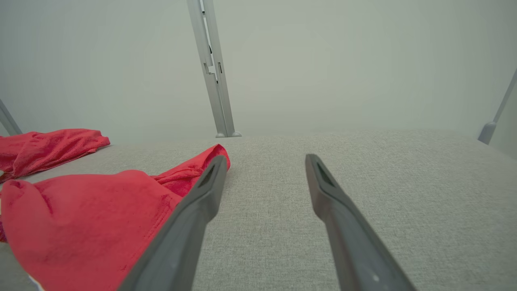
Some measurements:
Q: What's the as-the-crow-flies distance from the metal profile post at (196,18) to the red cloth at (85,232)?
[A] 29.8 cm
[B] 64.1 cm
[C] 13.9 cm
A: B
